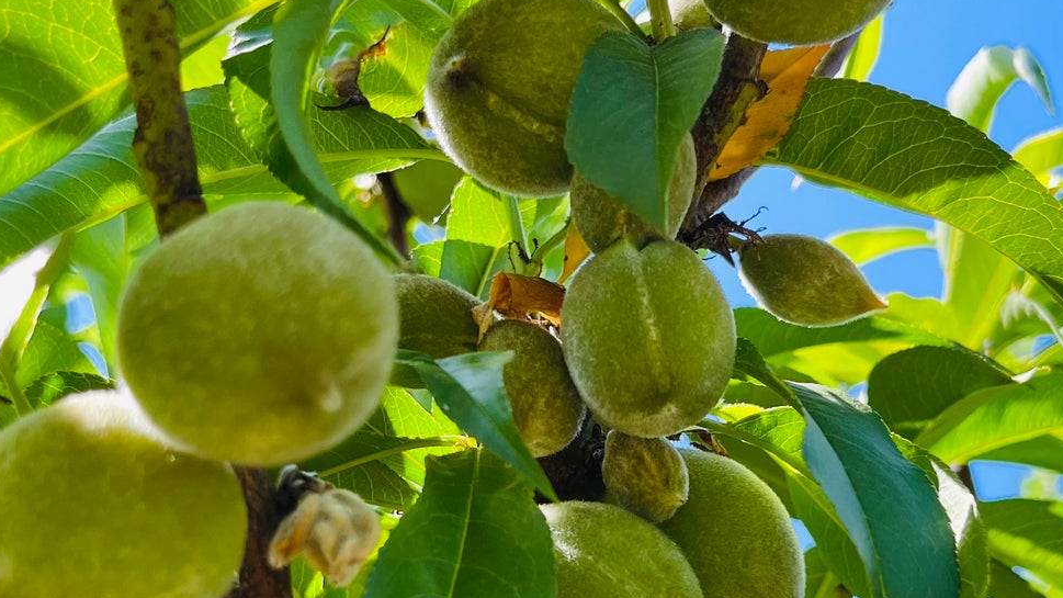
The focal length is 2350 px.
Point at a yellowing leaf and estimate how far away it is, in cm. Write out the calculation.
Location: (770, 109)
Opposite edges: (716, 181), (811, 45)
Size in pixels = √((811 - 716)² + (181 - 45)²) = 166 px
Physical size ≈ 2.6 cm
Depth = focal length × physical size / size in pixels = 2350 × 2.6 / 166 = 36.8 cm
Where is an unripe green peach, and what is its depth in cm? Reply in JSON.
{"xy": [87, 538], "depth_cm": 26.7}
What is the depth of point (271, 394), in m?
0.260
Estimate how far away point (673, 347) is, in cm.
31.6
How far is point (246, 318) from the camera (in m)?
0.259
